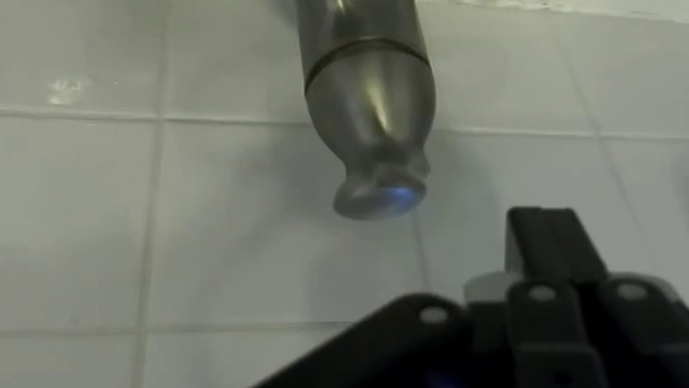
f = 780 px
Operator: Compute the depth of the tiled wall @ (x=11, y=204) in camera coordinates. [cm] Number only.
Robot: 32.1
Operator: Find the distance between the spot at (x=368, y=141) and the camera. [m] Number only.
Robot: 0.275
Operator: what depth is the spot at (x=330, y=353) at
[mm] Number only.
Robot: 112
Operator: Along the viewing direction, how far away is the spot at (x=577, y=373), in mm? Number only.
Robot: 97
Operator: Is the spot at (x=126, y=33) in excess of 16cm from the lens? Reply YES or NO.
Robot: YES.
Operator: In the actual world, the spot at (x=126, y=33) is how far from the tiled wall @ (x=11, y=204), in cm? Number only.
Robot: 11.7
